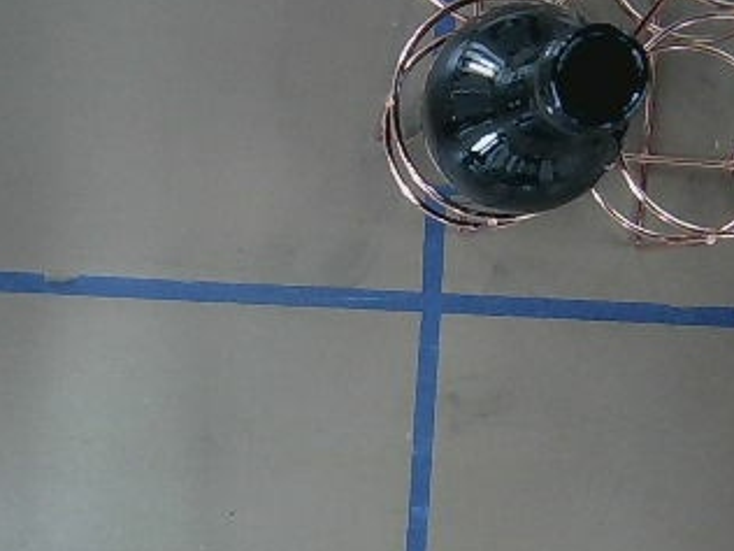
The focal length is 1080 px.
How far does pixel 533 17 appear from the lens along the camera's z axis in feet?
1.23

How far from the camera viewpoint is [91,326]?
528 mm

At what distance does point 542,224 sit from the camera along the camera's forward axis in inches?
21.05

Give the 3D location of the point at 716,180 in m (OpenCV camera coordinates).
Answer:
(0.171, -0.046, 0.538)

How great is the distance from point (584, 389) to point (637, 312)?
4.6 cm

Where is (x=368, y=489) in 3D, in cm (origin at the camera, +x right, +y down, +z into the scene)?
(0.1, 10.6, 52.9)

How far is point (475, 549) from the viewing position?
53.0 centimetres

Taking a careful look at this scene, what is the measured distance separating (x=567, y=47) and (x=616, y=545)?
32.4 cm

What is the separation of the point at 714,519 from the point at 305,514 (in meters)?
0.20

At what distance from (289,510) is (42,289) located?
0.16 meters

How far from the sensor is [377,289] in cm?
53.2

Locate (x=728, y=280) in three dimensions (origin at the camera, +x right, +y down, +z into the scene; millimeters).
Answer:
(178, 3, 537)

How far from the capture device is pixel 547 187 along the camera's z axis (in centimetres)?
37.2

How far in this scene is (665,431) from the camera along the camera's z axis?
534 millimetres

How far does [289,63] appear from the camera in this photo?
0.53 m

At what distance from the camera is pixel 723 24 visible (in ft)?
1.78

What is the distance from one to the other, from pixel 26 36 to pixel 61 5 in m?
0.02

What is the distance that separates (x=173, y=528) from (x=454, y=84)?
27.6 cm
